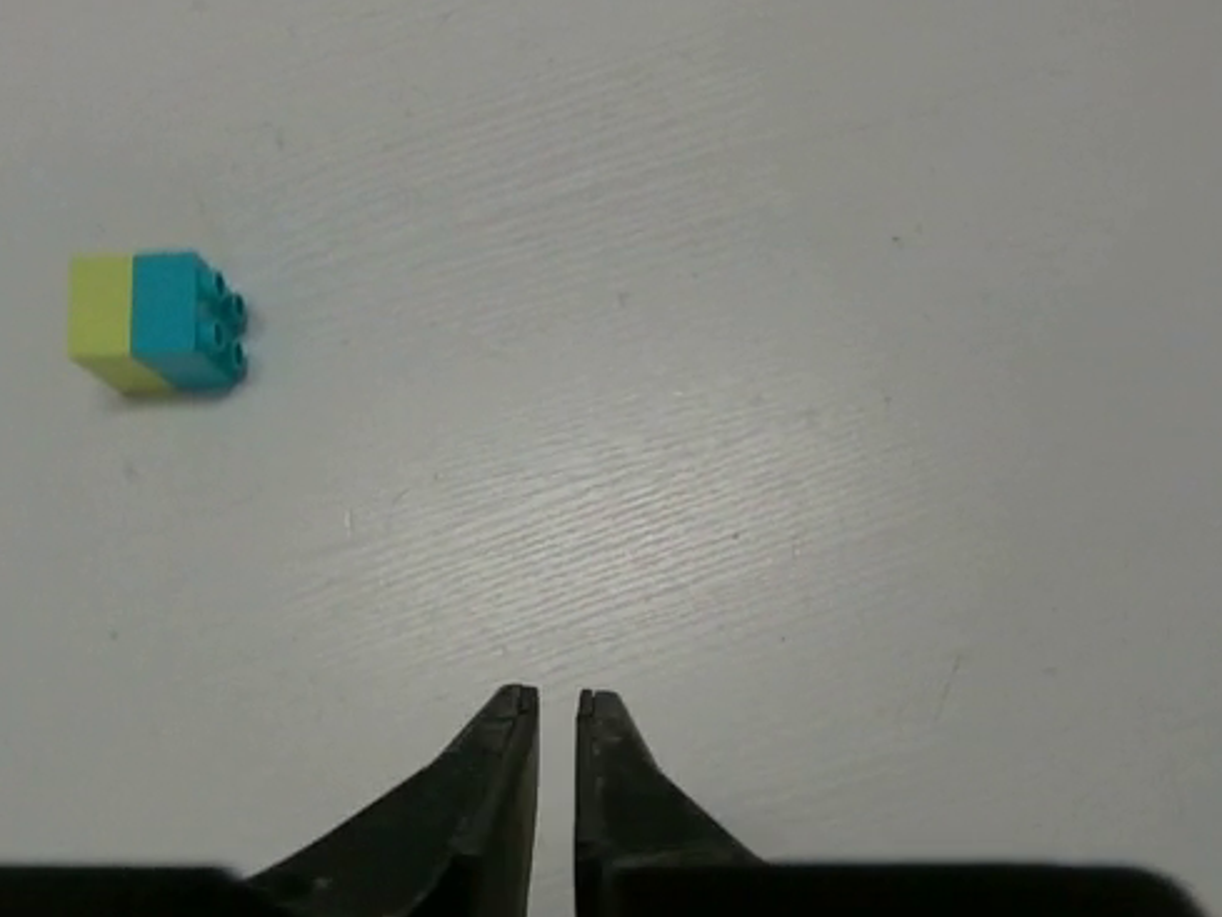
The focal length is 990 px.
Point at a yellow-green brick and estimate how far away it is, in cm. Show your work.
Pixel: (98, 276)
Endpoints: (85, 254), (127, 393)
Span in the image = sqrt((127 - 85)**2 + (393 - 254)**2) = 145 px
Physical span ~ 4.2 cm
Distance = focal length * physical span / span in the image = 990 * 4.2 / 145 = 28.7 cm
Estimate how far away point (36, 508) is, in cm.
31.3
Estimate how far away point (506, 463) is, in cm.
31.0
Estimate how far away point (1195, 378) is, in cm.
30.7
